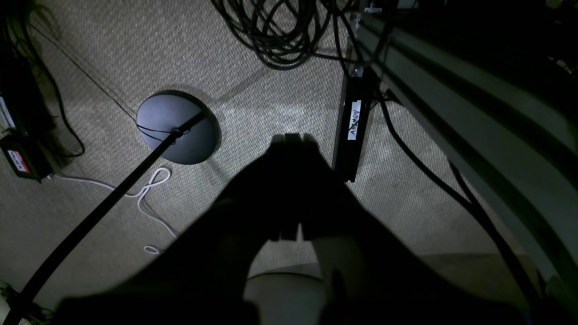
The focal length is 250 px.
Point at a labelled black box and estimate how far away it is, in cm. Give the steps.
Location: (353, 122)
Endpoints: (338, 122), (365, 128)
Size in the image = √((365 − 338)² + (128 − 122)²) = 28 px
Physical size ≈ 8.0 cm
Depth = focal length × physical size / size in the image = 250 × 8.0 / 28 = 71.4 cm
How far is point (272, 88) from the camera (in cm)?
68.2
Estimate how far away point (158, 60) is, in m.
0.665
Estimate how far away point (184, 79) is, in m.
0.689
